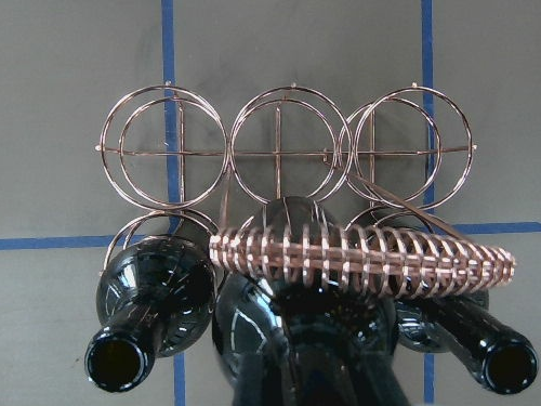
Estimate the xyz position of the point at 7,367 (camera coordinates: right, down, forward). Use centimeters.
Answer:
(-24.1, 15.0, 46.2)

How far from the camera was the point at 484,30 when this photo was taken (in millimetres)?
457

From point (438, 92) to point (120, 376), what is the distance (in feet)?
1.167

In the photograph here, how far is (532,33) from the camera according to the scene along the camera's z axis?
45.9 cm

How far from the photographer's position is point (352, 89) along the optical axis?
455 millimetres

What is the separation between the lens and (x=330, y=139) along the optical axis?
457mm

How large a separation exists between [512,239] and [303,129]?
0.227 meters

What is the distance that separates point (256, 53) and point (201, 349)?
10.88 inches

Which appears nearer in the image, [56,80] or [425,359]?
[56,80]

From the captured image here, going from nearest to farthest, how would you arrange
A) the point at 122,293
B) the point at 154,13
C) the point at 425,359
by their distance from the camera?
the point at 122,293 < the point at 154,13 < the point at 425,359

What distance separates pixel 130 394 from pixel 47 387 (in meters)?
0.076

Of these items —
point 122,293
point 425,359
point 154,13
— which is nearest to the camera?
point 122,293

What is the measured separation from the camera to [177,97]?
0.436 m

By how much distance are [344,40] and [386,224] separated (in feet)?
0.561

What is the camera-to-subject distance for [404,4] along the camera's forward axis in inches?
17.79

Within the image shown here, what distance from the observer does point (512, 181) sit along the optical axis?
470 millimetres

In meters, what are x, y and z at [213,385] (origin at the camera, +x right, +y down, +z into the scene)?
(-0.053, 0.171, 0.472)

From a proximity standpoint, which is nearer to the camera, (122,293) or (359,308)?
(359,308)

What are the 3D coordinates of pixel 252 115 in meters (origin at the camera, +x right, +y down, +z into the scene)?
(-0.016, -0.080, 0.453)

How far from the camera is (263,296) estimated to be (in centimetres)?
18.0

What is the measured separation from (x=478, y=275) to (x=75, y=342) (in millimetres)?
402

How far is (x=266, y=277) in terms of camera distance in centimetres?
18.0

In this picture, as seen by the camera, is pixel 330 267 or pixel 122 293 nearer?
pixel 330 267
